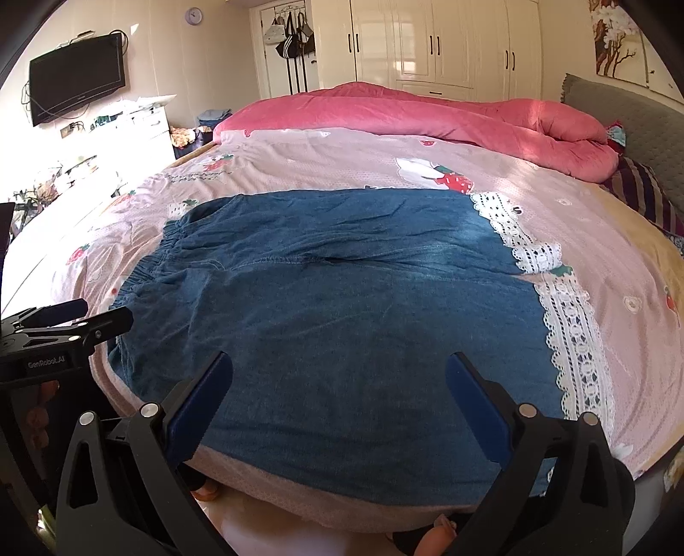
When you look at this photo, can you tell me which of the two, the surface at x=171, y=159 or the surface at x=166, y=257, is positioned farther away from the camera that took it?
surface at x=171, y=159
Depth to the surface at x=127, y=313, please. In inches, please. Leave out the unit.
5.6
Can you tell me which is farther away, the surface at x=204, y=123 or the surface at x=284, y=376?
surface at x=204, y=123
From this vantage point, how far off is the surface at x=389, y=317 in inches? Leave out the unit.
8.0
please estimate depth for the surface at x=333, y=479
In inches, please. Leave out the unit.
5.0
